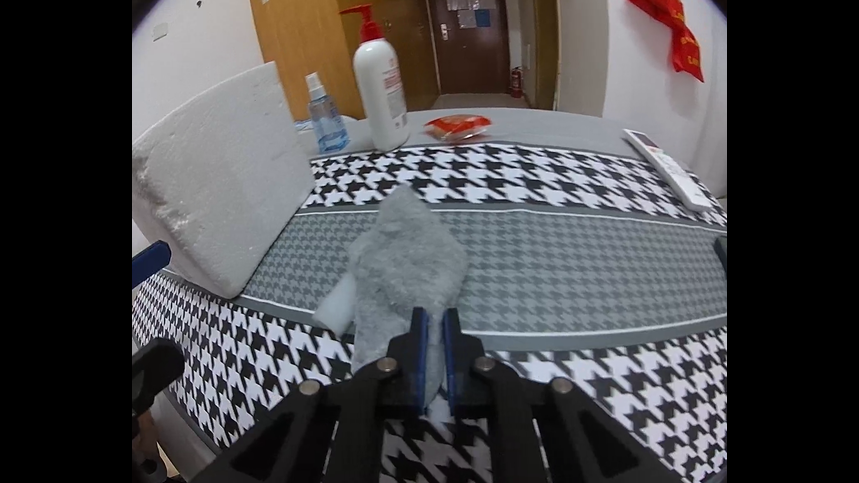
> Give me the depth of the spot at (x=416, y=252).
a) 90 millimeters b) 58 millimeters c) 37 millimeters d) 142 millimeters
d
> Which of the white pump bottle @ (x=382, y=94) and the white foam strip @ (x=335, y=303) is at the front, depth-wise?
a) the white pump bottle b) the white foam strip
b
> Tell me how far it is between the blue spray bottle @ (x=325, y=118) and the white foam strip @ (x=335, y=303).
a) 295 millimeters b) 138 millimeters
a
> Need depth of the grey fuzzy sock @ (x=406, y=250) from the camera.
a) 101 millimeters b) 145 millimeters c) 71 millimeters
b
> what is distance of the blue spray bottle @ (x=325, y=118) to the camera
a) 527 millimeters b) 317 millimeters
b
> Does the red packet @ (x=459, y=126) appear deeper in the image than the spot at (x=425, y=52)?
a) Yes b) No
b
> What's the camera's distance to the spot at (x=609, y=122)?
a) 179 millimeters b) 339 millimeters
b
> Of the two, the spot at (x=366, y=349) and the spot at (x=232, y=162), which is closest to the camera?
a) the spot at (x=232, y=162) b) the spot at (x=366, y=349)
b
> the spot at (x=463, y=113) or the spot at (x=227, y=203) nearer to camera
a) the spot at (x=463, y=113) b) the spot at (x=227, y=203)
b
